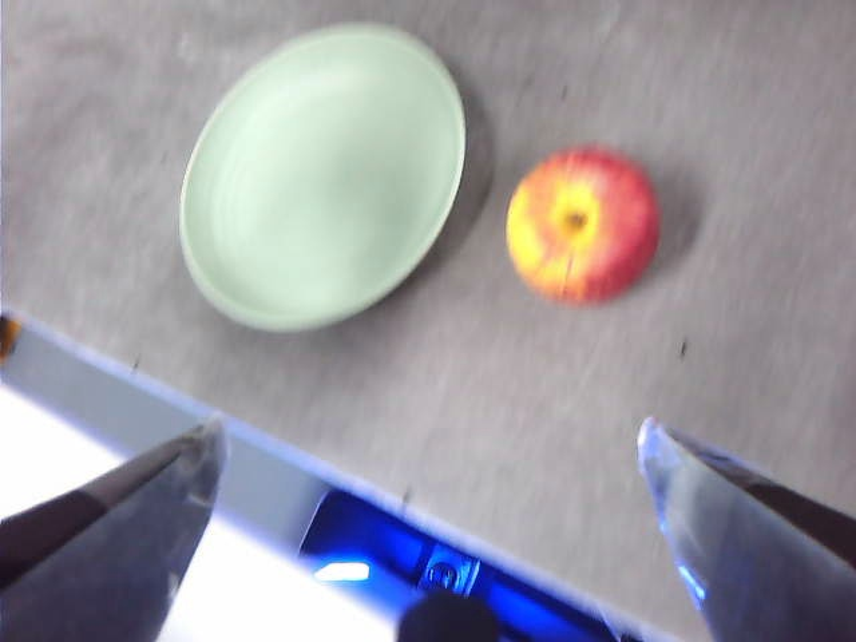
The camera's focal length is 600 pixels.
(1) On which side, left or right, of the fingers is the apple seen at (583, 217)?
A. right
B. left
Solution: A
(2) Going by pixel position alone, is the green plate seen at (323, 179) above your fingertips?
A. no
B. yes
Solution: B
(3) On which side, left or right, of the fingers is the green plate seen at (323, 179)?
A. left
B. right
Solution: A
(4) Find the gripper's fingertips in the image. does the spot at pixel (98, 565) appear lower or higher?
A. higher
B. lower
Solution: B
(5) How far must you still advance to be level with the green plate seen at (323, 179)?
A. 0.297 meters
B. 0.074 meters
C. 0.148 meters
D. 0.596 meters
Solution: A
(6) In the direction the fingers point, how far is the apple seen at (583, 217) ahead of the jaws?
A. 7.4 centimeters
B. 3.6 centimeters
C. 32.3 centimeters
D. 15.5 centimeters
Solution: D
